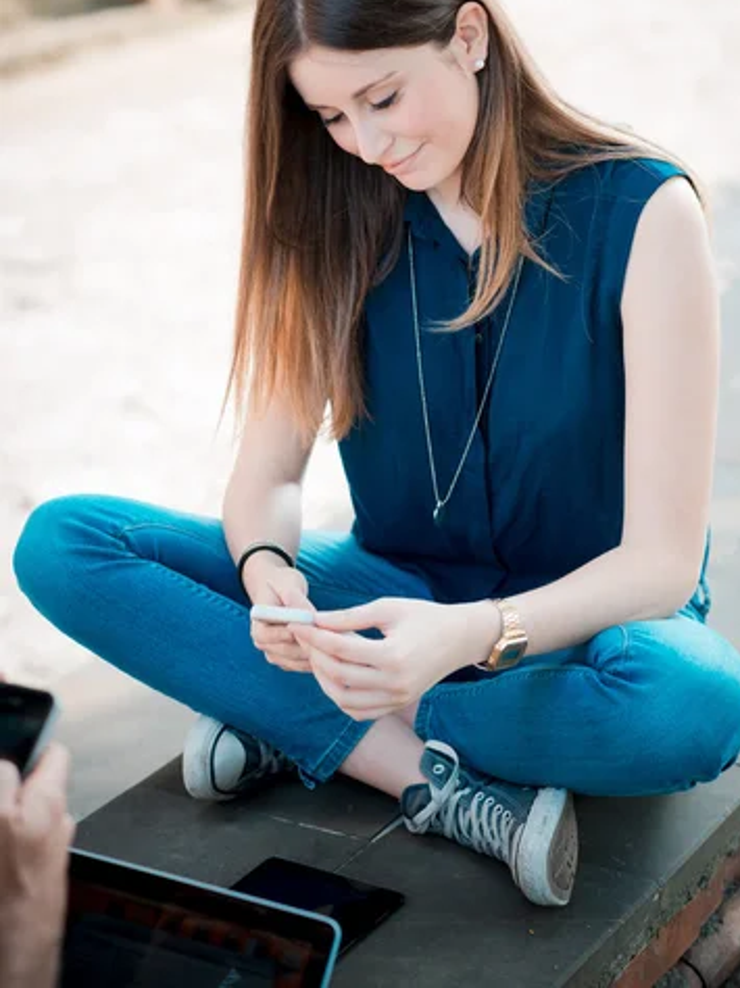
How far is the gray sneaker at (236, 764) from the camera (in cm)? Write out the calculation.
Edges: (181, 765), (291, 765)
Real size across the view ≈ 9.7 cm
Size in pixels = 291 - 181 = 110 px
Focal length ≈ 2980 px
Distance = focal length × real size / size in pixels = 2980 × 9.7 / 110 = 262.8 cm
